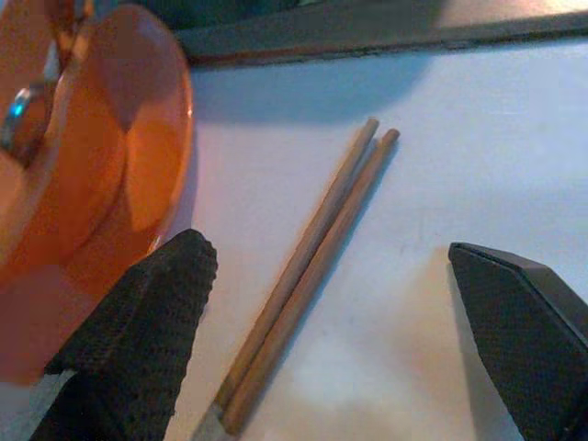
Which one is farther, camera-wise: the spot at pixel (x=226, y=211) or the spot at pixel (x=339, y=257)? My answer is the spot at pixel (x=226, y=211).
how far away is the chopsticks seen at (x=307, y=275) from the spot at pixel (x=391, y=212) About 3.5 centimetres.
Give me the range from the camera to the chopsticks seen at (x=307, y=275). 12.8 centimetres from the camera.
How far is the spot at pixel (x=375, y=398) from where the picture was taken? I'd estimate 10.7 centimetres.
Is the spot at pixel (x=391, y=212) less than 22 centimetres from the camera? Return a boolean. True
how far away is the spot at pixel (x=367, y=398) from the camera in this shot I'd say 10.7 centimetres.
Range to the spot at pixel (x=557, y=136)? Around 10.5 centimetres.
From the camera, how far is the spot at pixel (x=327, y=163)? Its depth is about 14.2 centimetres.
